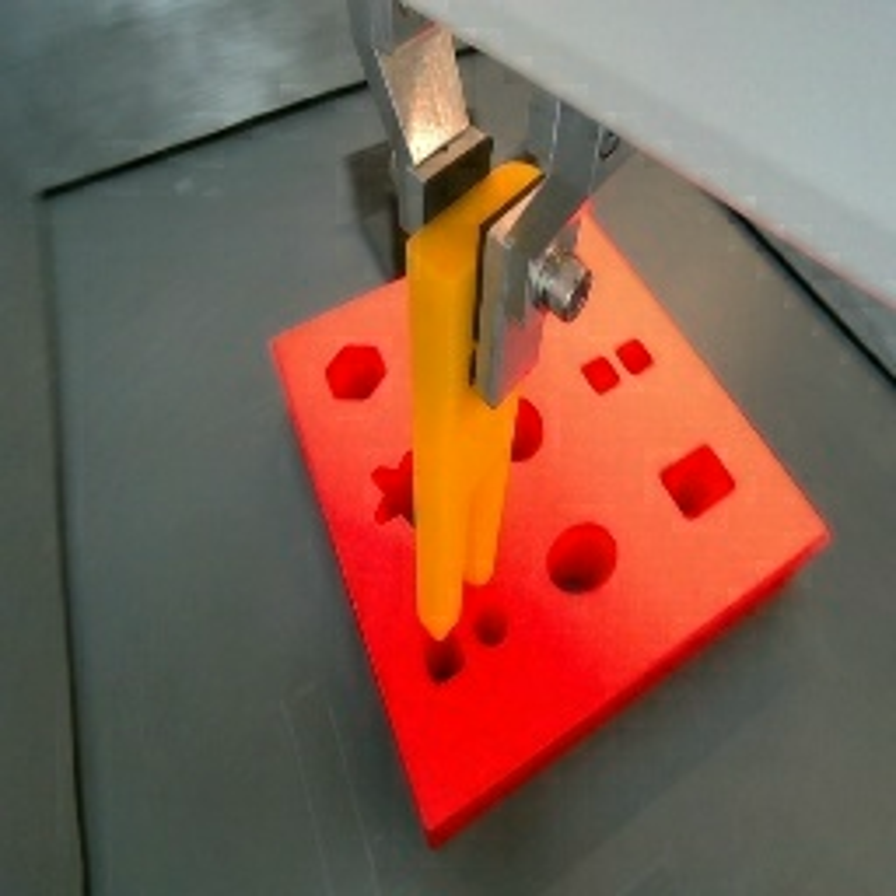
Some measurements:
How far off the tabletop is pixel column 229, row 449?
0 millimetres

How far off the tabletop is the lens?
295 millimetres

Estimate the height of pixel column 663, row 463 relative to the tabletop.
48 millimetres

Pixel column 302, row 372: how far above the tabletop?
47 millimetres

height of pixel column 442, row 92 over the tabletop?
230 millimetres

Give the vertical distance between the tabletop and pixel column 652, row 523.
48 millimetres

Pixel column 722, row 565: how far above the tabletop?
48 millimetres

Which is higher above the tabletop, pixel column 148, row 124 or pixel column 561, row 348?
pixel column 561, row 348

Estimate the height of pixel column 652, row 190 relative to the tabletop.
0 millimetres

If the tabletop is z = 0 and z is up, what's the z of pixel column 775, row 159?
255 millimetres

